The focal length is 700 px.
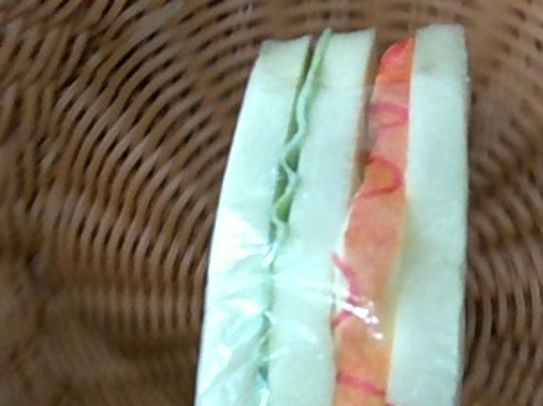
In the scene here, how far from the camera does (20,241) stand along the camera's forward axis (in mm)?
238

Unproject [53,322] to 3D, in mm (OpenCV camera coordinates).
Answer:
(-72, 40, 246)

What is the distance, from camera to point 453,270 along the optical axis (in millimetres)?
124

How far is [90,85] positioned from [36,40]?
0.066ft

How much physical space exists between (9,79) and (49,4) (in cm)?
2.6

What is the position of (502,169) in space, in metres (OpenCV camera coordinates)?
(0.067, -0.010, 0.196)

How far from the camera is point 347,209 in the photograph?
0.431 feet

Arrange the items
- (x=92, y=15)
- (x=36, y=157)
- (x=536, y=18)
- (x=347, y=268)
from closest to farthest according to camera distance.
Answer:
(x=347, y=268) → (x=536, y=18) → (x=92, y=15) → (x=36, y=157)

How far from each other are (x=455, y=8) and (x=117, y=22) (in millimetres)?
96

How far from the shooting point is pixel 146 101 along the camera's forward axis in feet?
0.712

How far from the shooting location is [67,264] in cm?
23.7

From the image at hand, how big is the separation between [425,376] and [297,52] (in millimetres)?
75

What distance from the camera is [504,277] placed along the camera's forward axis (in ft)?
0.671

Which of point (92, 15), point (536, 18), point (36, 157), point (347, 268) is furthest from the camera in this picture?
point (36, 157)

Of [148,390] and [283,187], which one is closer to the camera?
[283,187]

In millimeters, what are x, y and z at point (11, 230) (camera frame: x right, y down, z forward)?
(-81, 9, 236)

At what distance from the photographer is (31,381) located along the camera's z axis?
0.246 m

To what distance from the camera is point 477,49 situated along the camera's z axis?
7.45 inches

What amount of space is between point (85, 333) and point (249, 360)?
5.11 inches

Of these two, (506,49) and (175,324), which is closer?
(506,49)

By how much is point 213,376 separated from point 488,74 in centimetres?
11.6

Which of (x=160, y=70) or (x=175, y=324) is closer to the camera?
(x=160, y=70)

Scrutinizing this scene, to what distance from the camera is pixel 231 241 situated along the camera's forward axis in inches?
5.35
